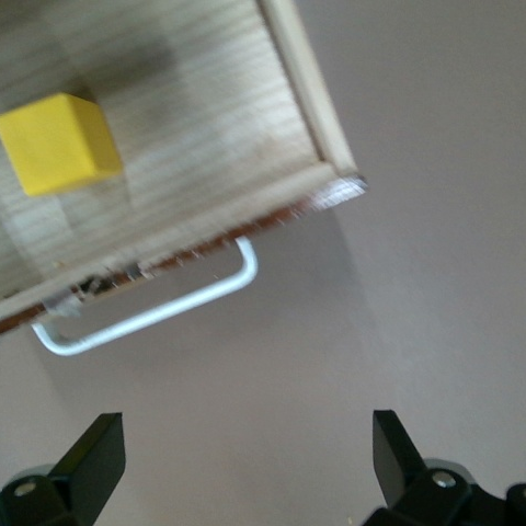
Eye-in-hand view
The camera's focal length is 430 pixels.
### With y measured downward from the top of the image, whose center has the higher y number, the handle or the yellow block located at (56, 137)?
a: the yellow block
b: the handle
b

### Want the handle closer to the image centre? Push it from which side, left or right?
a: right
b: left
b

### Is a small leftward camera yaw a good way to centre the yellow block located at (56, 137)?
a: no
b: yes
b

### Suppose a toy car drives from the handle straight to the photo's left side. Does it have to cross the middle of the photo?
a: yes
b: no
b

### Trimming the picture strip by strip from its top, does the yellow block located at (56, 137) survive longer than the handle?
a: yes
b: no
b

